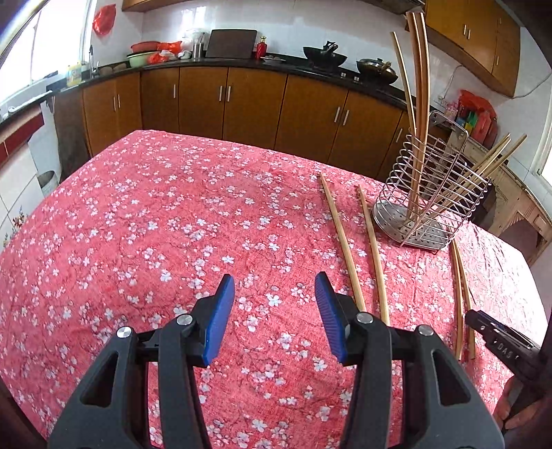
closer to camera: the spot at pixel column 143, row 153 or the dark counter near column 241, row 64?
1: the spot at pixel column 143, row 153
2: the dark counter near column 241, row 64
1
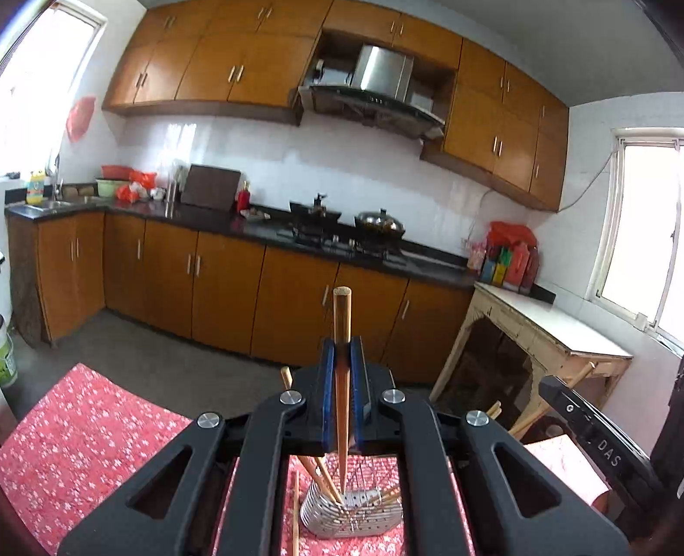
closer to camera: the spot at pixel column 554, row 363 or the spot at pixel column 433, row 426?
1: the spot at pixel column 554, row 363
2: the spot at pixel column 433, row 426
2
